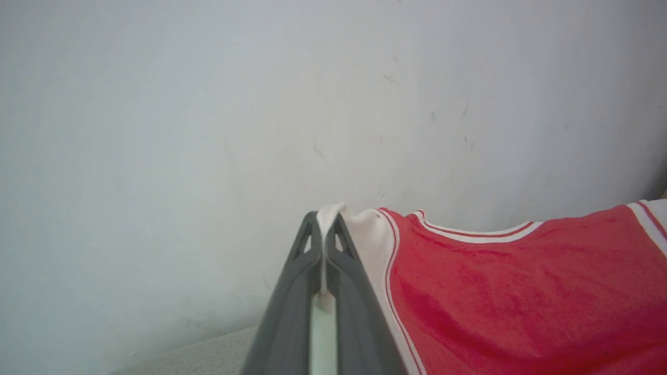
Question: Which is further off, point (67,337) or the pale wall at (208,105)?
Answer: Point (67,337), by depth.

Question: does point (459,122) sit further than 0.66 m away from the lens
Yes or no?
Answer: No

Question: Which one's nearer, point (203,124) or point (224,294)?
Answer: Point (203,124), it seems.

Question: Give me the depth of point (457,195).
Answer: About 0.493 m.

